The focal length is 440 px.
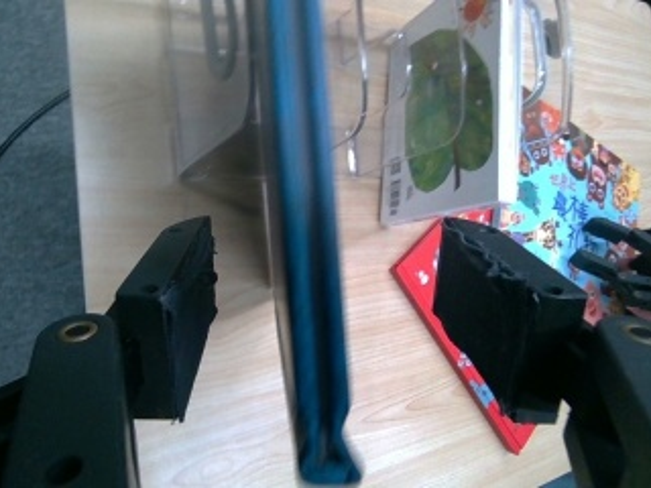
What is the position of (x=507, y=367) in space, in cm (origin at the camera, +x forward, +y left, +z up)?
(8.1, -3.2, -2.2)

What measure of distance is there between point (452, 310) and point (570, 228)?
50.2 cm

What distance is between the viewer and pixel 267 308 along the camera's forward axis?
347 millimetres

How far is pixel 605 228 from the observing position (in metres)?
0.527

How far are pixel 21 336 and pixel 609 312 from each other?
937 mm

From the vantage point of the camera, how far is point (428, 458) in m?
0.425

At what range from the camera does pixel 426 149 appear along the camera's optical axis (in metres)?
0.359

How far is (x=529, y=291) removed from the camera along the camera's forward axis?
0.076 meters

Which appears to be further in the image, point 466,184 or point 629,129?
point 629,129

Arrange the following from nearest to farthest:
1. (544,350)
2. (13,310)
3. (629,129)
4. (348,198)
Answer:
(544,350) < (348,198) < (629,129) < (13,310)

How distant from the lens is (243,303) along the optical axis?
337 mm

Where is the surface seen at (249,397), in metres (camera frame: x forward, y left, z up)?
(0.335, 0.059, -0.118)

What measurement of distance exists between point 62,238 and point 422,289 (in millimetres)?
728

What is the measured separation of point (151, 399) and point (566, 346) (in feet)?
0.234

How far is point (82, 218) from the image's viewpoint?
0.923ft

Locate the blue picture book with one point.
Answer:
(306, 253)

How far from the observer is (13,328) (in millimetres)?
767
